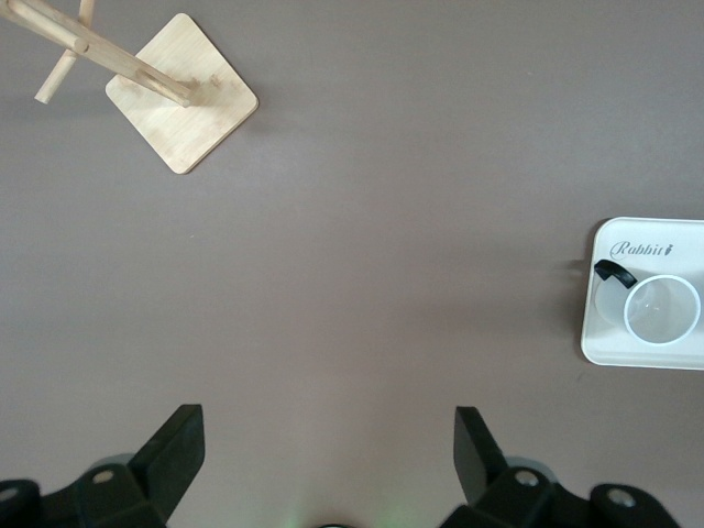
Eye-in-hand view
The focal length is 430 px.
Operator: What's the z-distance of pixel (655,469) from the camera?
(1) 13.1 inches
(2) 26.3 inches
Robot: 2
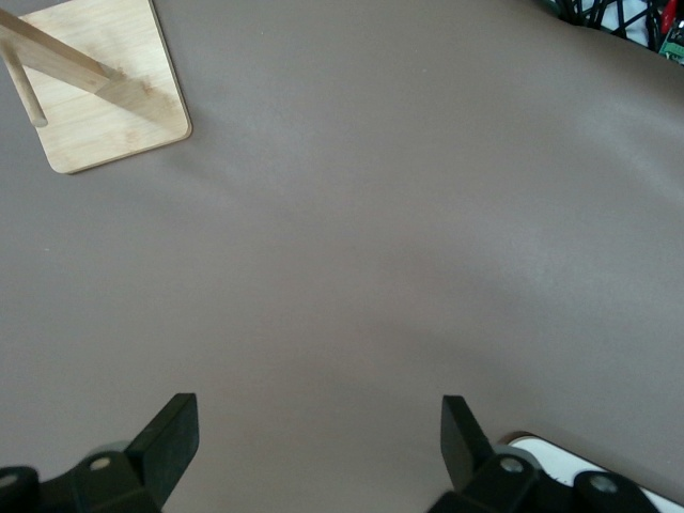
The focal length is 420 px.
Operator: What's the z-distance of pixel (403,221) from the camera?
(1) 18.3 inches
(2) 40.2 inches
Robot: 1
